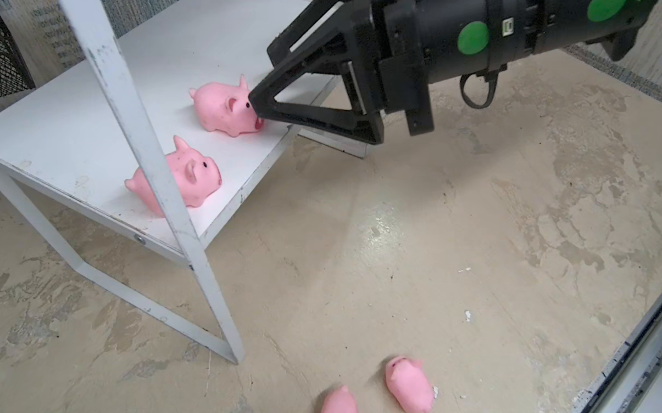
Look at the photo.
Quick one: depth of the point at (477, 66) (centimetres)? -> 19.9 cm, roughly.
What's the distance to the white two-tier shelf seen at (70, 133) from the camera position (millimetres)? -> 266 mm.
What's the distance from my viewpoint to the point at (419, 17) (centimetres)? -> Somewhere near 18.8 cm.
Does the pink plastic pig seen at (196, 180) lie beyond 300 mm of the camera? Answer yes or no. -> No.
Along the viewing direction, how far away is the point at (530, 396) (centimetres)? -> 31.1 cm or so.
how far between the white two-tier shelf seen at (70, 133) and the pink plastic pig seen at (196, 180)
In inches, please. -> Roughly 4.9 in in a straight line.
